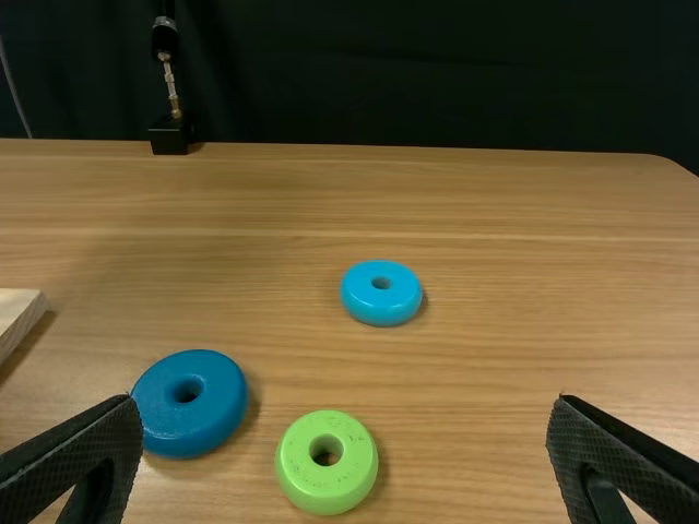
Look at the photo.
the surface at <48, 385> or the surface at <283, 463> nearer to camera the surface at <283, 463>
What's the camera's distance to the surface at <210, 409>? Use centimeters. about 23.4 centimetres
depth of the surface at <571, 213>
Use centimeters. about 46.0 centimetres
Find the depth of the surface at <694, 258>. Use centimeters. about 39.7 centimetres
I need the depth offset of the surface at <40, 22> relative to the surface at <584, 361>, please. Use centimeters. about 32.0 centimetres
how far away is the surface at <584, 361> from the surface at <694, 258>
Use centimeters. about 20.7 centimetres
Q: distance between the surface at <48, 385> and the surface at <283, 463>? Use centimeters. about 17.0 centimetres
